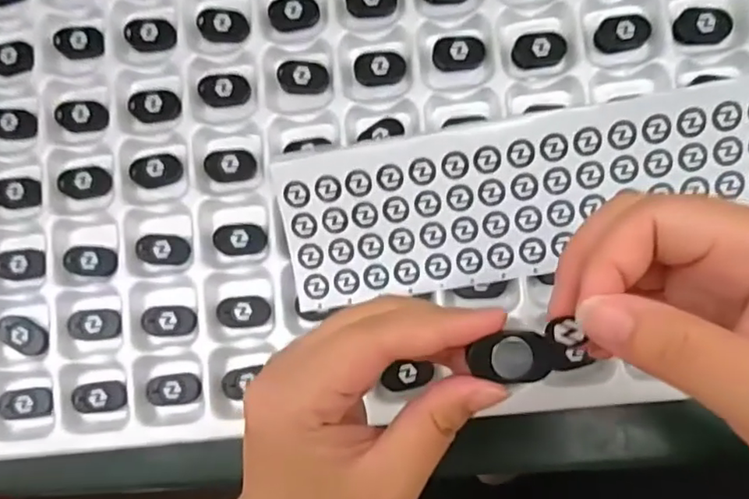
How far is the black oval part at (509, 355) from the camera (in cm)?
19.5
